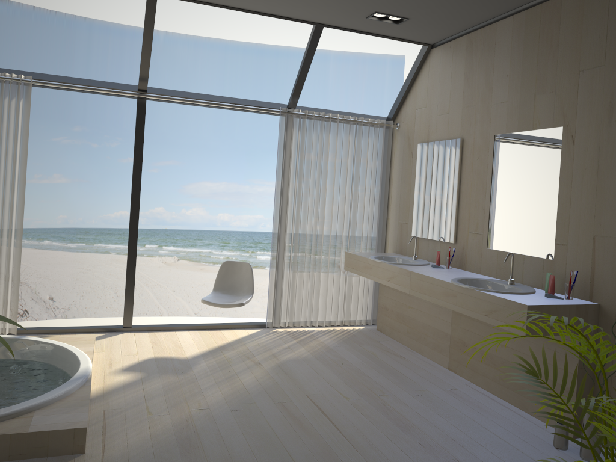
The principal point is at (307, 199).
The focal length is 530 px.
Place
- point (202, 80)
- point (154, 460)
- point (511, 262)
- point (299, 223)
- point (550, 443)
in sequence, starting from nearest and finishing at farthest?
point (154, 460), point (550, 443), point (511, 262), point (299, 223), point (202, 80)

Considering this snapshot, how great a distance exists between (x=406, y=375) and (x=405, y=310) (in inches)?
36.2

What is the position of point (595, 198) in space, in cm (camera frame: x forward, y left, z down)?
(317, -171, 0)

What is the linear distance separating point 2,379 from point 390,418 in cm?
241

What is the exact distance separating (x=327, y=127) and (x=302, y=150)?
35cm

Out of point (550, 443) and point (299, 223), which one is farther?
point (299, 223)

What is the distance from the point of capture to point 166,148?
1468 cm

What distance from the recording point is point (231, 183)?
15121 millimetres

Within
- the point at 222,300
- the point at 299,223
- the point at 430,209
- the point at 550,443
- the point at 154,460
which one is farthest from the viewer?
the point at 299,223

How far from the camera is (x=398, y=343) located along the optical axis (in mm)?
4874

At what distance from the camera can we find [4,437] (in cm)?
241

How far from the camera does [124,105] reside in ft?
46.9

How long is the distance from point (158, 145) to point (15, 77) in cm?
1058

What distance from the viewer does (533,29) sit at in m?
3.72

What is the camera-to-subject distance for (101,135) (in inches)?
554

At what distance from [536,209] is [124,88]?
11.3ft

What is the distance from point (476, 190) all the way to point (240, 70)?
11919 mm

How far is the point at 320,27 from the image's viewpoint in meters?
4.55

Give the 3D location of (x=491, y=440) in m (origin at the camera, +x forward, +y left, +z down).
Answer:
(2.96, -1.02, 1.34)

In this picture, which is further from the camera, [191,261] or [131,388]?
[191,261]

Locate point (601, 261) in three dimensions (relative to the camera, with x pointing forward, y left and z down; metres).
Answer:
(3.10, -1.71, 0.37)

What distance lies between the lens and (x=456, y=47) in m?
4.56

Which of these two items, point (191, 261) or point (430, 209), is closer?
point (430, 209)
